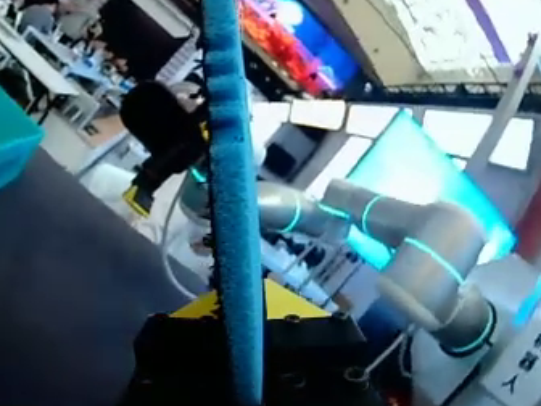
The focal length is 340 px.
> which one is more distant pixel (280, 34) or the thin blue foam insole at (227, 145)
Pixel (280, 34).
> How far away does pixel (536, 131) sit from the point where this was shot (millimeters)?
Approximately 2406 mm.
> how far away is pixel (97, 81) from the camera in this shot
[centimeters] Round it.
Approximately 339 cm.
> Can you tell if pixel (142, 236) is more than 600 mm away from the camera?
Yes.
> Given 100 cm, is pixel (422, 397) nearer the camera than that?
Yes.
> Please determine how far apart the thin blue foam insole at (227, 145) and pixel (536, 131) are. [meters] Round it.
Approximately 3.47 m.
